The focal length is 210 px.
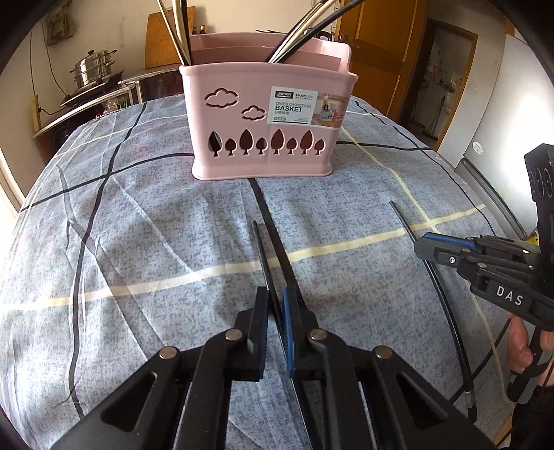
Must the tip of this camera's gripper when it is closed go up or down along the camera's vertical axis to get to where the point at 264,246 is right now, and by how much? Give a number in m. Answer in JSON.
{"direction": "up", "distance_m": 0.029}

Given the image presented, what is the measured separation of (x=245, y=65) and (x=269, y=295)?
0.514ft

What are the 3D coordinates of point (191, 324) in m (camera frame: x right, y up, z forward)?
(-0.047, -0.049, 0.108)

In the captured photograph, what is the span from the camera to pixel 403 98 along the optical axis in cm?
124.7

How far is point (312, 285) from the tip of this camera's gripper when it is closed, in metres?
0.025

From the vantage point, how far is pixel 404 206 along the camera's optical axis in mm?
191

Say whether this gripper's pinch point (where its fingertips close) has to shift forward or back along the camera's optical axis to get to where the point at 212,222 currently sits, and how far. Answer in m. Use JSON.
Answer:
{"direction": "forward", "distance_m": 0.022}

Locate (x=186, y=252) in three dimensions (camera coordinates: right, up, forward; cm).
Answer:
(-5.9, -1.0, 13.7)

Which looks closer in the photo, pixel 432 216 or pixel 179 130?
pixel 432 216

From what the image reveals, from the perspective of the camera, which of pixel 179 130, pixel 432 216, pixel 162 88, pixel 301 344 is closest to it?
pixel 301 344

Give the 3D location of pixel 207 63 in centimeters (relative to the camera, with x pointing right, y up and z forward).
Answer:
(-5.8, 15.2, 13.2)

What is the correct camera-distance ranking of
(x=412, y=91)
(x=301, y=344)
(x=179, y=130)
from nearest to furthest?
(x=301, y=344)
(x=179, y=130)
(x=412, y=91)

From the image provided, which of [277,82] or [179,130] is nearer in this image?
[277,82]

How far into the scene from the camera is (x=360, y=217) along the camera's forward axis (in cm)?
17.4

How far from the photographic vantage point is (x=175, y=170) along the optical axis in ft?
0.630

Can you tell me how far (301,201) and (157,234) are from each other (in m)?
0.119

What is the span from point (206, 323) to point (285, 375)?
2.08 inches

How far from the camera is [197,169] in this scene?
18.7 centimetres

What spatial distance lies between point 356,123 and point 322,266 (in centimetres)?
30.4

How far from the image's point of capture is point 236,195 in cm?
17.5

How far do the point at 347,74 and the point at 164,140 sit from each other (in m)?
0.222

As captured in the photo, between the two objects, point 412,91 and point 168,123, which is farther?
point 412,91

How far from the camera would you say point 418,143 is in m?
0.317

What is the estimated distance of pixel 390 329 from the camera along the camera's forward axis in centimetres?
11.6

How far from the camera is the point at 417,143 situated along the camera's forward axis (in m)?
0.315

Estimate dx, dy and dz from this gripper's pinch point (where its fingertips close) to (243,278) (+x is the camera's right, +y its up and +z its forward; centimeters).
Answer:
(-1.9, 1.0, 0.0)

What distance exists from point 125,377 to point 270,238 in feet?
0.444
